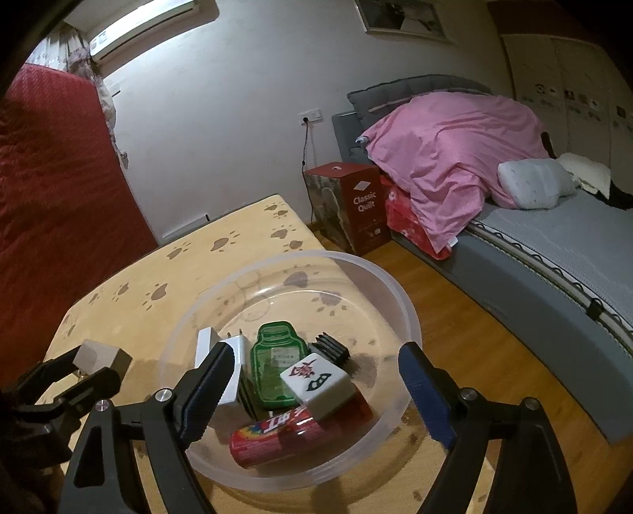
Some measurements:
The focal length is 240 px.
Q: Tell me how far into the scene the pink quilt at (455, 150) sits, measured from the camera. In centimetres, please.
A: 80.6
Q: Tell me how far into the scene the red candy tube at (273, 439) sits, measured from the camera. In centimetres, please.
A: 12.0
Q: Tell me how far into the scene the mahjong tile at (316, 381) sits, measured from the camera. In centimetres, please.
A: 12.7
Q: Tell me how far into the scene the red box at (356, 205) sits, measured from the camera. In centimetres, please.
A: 135.6
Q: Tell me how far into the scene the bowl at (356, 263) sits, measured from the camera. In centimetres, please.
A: 22.8
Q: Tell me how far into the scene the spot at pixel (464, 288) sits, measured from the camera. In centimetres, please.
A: 102.8
